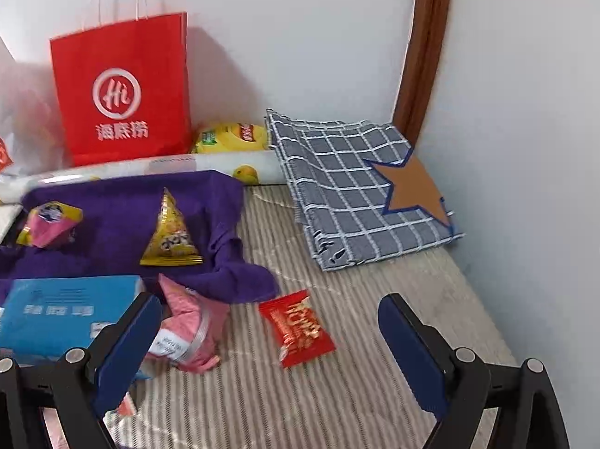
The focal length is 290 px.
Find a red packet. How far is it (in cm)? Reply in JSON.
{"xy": [298, 326], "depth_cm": 25.2}
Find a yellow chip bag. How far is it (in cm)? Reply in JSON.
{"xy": [233, 137], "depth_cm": 50.3}
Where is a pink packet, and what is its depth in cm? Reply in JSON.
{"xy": [192, 326], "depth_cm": 21.4}
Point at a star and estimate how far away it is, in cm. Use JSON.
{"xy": [410, 186], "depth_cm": 43.3}
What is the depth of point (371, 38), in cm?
47.4
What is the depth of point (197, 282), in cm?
26.6
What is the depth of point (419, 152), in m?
0.580
